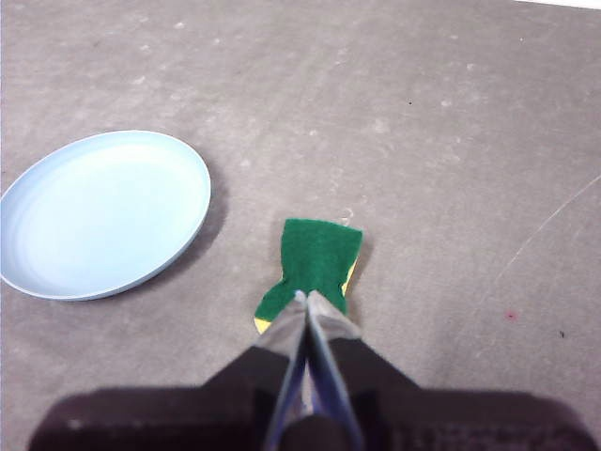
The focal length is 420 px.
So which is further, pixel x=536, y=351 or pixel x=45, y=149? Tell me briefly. Pixel x=45, y=149 lies farther out.
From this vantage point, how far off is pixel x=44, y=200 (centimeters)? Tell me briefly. The camera is 42.1 cm from pixel x=44, y=200.
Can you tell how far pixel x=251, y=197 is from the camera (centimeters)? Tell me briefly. Its depth is about 42.4 cm.
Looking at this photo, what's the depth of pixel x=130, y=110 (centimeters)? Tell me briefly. About 52.0 cm from the camera.
